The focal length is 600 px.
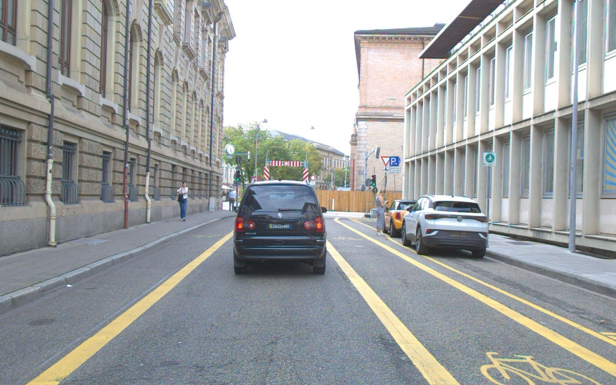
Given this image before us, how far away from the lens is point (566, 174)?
1915 centimetres

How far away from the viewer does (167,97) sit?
1153 inches

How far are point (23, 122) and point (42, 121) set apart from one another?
844 millimetres

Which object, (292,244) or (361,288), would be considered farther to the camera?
(292,244)

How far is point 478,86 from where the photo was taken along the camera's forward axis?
28.7 metres

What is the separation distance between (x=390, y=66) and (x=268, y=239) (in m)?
56.3

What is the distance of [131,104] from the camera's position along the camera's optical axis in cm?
2390

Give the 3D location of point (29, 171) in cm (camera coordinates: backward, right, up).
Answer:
(-1333, -626, 45)

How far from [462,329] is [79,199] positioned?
12764mm

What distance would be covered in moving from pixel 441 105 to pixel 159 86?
1616 cm

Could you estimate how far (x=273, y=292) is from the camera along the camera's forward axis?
30.3ft

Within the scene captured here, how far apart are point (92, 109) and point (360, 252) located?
8920 millimetres

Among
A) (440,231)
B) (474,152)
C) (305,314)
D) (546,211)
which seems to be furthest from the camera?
(474,152)

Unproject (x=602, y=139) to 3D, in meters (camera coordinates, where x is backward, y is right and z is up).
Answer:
(-17.14, 8.35, 1.42)

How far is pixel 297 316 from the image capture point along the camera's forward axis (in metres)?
7.42

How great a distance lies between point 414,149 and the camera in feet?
140

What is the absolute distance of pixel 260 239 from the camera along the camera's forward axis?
10.5 m

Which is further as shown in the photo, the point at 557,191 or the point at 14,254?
the point at 557,191

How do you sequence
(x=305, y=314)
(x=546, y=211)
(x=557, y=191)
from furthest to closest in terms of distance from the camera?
(x=546, y=211) → (x=557, y=191) → (x=305, y=314)

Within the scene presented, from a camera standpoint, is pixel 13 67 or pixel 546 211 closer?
pixel 13 67

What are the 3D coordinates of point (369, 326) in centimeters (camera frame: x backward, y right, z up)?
(-699, 71, -149)

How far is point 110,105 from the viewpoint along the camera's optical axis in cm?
1932

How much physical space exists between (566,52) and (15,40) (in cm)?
1595
